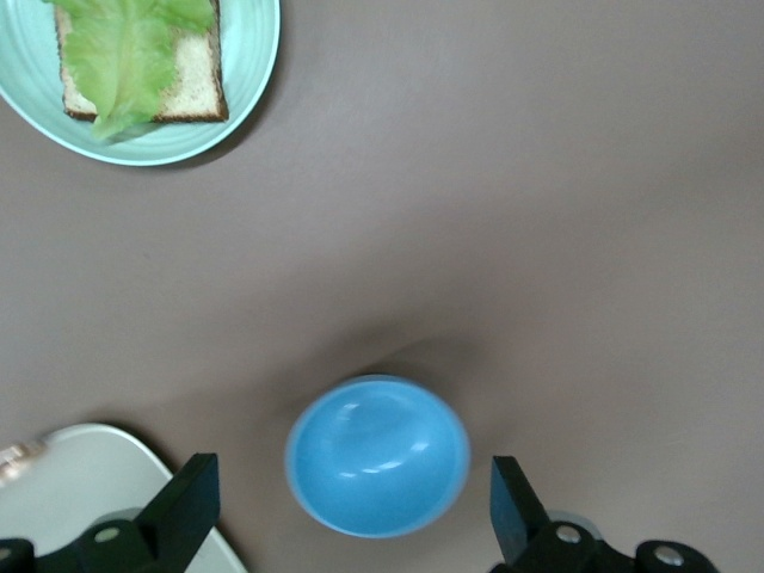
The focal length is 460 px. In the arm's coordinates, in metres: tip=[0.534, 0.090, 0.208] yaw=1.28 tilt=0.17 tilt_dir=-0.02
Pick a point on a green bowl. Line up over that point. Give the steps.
Green bowl: pixel (30, 82)
Where the gripper would land: (360, 301)
Error right in the image ≈ -0.217 m
Error up in the image ≈ 0.164 m
Image right, in the arm's axes = (cos(yaw), sin(yaw)) = (cos(1.28), sin(1.28)) = (0.287, 0.958)
Image up, in the arm's axes = (-sin(yaw), cos(yaw)) = (-0.958, 0.287)
Move = error right × image right + error up × image up = -0.217 × (0.287, 0.958) + 0.164 × (-0.958, 0.287) = (-0.219, -0.161) m
New position = tip + move = (0.534, 0.090) + (-0.219, -0.161) = (0.315, -0.071) m
Distance to move = √((-0.219)² + (-0.161)²) = 0.272 m
Lined up already (within 0.02 m)? 0.272 ≥ 0.02, so no
